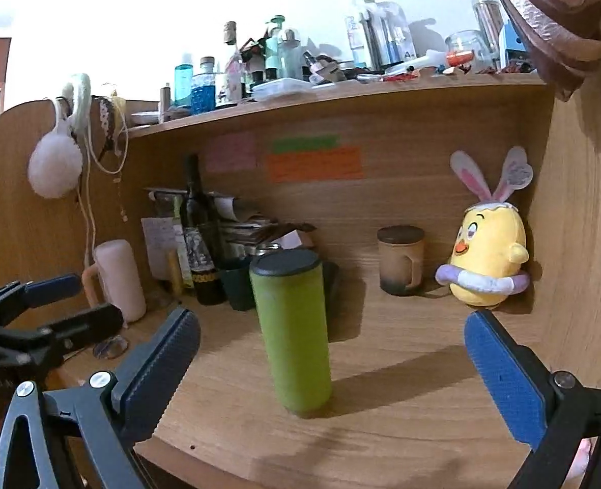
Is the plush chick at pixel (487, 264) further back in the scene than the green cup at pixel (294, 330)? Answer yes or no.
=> Yes
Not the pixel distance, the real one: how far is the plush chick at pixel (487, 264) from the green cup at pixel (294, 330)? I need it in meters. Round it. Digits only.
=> 0.32
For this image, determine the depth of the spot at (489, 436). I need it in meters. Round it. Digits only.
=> 0.23
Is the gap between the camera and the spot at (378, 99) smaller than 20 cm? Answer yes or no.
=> No
